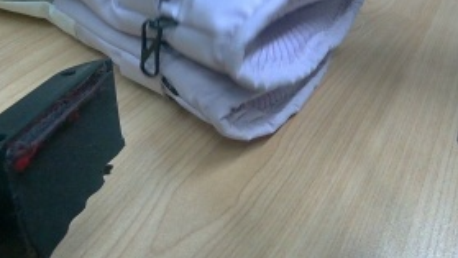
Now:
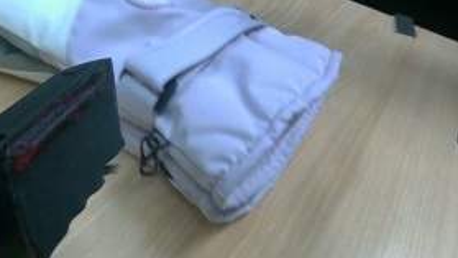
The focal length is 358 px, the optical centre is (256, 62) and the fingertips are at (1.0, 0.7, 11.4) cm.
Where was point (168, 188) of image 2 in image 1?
[176, 110]
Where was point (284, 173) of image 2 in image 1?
[309, 100]
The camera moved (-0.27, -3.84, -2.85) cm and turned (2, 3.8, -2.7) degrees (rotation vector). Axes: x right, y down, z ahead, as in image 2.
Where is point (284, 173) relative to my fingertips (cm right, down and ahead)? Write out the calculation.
Same point in image 1: (309, 100)
Lens distortion: small
Corrected for the turn = (309, 100) rotated by (-2, -3.8, 2.7) degrees = (283, 114)
Shift in y = 114 − 173 = -59 px
Pixels from centre = 114 − 62 = 52 px
Depth = (focal length × move down − pixels from centre × move ahead) / shift = (358 × (-3.84) − 52 × (-2.85)) / (-59) = (-1374.72 − (-148.2)) / (-59) = -1226.52 / (-59) = 20.8 cm
Right of the camera = (x − centre x) × depth / focal length = (284 − 256) × 20.8 / 358 = 1.6 cm
Down from the camera = (y − centre y) × depth / focal length = (173 − 62) × 20.8 / 358 = 6.4 cm
Offset = (right, down, depth) − fingertips = (1.6, 6.4, 20.8) − (1.0, 0.7, 11.4) = (0.6, 5.7, 9.4) cm
Would closing now pinch that exact spot? no
